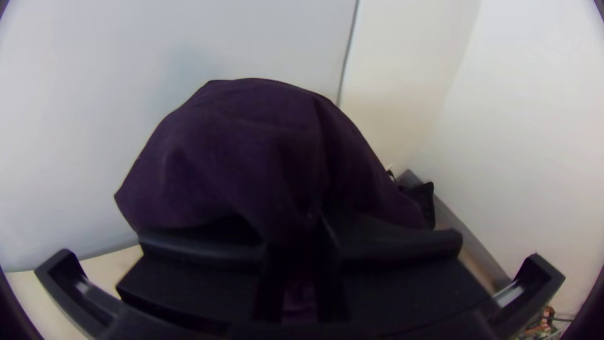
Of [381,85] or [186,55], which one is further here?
[381,85]

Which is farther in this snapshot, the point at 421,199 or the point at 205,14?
the point at 421,199

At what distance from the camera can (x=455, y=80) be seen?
0.946m

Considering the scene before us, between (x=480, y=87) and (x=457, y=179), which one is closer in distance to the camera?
(x=480, y=87)

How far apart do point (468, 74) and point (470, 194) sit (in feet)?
2.611

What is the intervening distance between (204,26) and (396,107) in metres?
0.666

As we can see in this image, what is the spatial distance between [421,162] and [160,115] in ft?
5.015

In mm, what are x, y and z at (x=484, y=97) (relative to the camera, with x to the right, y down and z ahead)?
(984, -250, 837)

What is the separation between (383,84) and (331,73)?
222mm

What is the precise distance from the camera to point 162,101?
0.904 feet

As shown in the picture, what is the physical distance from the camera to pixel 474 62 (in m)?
0.811

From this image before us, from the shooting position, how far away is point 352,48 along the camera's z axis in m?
0.429

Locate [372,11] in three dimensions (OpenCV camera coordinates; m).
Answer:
(0.151, -0.287, 0.384)

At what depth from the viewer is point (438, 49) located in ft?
2.111

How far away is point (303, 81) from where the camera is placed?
1.370ft

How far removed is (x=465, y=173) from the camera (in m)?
1.104

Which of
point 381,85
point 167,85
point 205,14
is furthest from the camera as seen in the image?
point 381,85

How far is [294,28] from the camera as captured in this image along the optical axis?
1.076ft

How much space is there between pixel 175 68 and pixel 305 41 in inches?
8.92

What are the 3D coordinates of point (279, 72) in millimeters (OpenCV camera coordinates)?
(-41, -130, 373)

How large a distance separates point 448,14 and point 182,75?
847 mm

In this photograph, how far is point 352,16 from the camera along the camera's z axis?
1.223 ft

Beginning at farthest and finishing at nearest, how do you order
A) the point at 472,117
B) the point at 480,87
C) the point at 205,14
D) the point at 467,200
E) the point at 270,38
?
1. the point at 467,200
2. the point at 472,117
3. the point at 480,87
4. the point at 270,38
5. the point at 205,14
